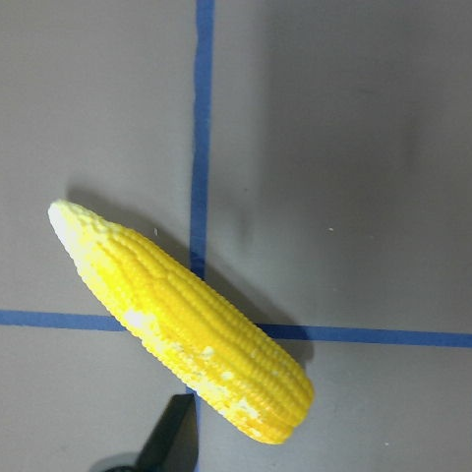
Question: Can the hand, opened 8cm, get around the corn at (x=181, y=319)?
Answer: yes

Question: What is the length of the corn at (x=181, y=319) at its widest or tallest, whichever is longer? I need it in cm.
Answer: I'd say 19.0cm.

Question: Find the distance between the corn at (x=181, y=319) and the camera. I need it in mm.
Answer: Around 250mm.

